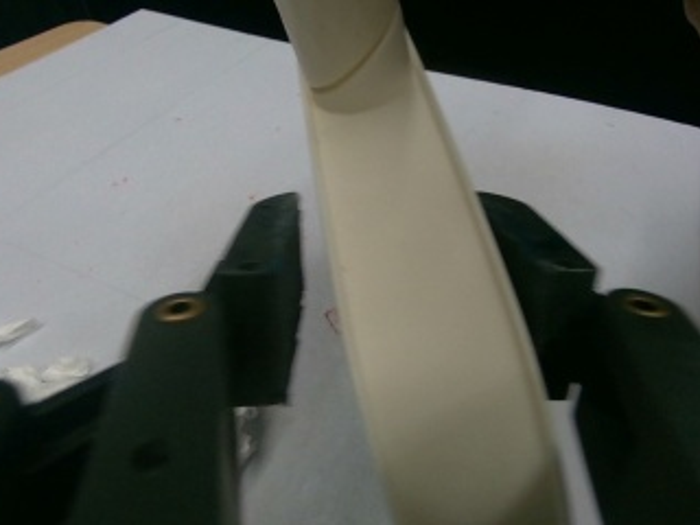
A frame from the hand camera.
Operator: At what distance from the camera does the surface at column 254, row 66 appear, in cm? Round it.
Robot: 39
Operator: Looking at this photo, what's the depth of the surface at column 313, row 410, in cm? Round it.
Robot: 18
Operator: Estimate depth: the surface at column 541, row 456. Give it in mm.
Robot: 68
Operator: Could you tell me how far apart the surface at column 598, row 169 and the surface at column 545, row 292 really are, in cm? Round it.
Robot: 25
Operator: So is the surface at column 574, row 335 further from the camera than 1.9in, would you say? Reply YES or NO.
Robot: YES
